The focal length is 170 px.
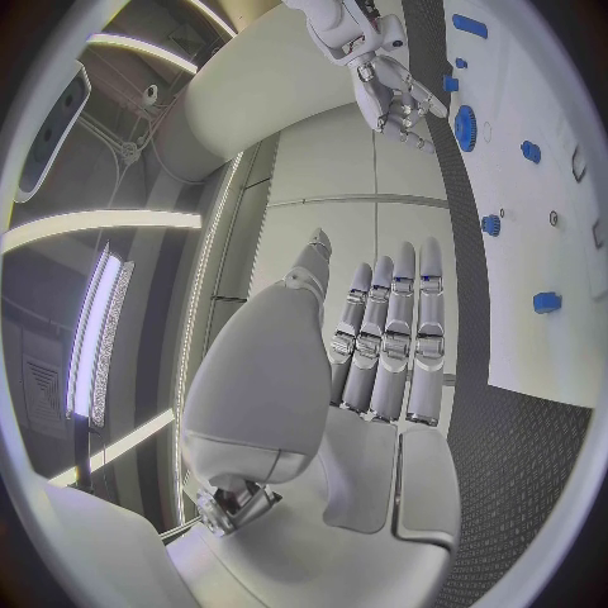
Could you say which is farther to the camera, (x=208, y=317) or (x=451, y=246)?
(x=208, y=317)

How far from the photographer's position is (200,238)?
1488mm

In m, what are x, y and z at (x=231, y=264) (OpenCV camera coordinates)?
(-0.860, -0.399, 1.838)

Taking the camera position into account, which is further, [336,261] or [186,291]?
[186,291]

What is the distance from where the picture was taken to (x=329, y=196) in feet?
3.484

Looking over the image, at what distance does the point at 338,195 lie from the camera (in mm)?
1036

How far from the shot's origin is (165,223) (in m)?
1.050

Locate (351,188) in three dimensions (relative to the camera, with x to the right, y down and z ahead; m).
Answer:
(0.296, -0.628, 1.003)

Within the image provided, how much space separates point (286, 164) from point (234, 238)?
96.3 centimetres

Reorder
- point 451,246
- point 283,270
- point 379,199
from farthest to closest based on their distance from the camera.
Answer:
point 283,270
point 379,199
point 451,246

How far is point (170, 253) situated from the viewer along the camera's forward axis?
1.445 metres

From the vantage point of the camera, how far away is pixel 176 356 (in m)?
1.343

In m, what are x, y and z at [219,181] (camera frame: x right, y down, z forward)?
(-0.949, -1.106, 1.559)

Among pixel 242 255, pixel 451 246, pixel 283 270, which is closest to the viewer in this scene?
pixel 451 246

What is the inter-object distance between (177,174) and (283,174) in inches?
50.66

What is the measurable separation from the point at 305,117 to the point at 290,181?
540 millimetres

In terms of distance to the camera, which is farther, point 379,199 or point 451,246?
point 379,199

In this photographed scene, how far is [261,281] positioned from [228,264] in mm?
900

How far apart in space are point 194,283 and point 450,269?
199.2cm

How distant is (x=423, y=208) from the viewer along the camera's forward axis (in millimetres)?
802

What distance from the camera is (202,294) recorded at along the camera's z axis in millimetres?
1640

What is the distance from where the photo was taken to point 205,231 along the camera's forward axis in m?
1.503

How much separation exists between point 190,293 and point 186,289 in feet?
0.157
